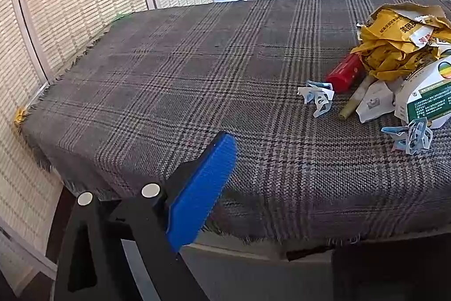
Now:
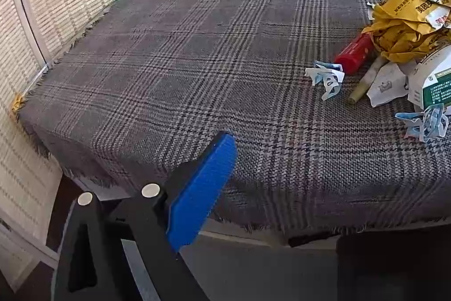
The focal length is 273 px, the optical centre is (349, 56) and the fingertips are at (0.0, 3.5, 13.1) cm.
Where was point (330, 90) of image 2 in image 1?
[321, 107]
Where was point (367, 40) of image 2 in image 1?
[356, 60]
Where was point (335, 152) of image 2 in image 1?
[326, 165]
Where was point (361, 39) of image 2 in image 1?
[351, 58]
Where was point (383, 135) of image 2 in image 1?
[371, 149]
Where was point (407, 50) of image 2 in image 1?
[394, 68]
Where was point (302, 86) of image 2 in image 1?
[295, 104]
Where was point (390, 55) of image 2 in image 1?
[378, 73]
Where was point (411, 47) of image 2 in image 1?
[398, 65]
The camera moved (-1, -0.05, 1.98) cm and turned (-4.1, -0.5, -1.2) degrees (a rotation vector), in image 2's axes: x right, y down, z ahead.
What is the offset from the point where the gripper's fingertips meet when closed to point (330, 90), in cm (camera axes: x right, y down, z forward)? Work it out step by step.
In image 1: (321, 107)
Lens distortion: small
With the camera's turn undone = (321, 107) rotated by (4.1, 0.5, 1.2) degrees = (323, 86)
Parallax in x = 323 − 330 = -7 px, too small to triangulate
Estimated depth ≈ 30.5 cm
Right of the camera = (x − centre x) × depth / focal length = (330 − 349) × 30.5 / 273 = -2.1 cm
Down from the camera = (y − centre y) × depth / focal length = (90 − 56) × 30.5 / 273 = 3.8 cm
Offset = (right, down, depth) − fingertips = (-2.1, 3.8, 30.5) − (0.0, 3.5, 13.1) = (-2.1, 0.3, 17.4) cm
Between the fingers? no
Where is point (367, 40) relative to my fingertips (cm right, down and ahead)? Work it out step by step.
In image 1: (356, 60)
Lens distortion: small
With the camera's turn undone = (356, 60) rotated by (4.1, 0.5, 1.2) degrees = (359, 41)
Parallax in x = 359 − 367 = -8 px, too small to triangulate
Estimated depth ≈ 36.4 cm
Right of the camera = (x − centre x) × depth / focal length = (367 − 349) × 36.4 / 273 = 2.4 cm
Down from the camera = (y − centre y) × depth / focal length = (40 − 56) × 36.4 / 273 = -2.1 cm
Offset = (right, down, depth) − fingertips = (2.4, -2.1, 36.4) − (0.0, 3.5, 13.1) = (2.4, -5.6, 23.3) cm
Between the fingers? no
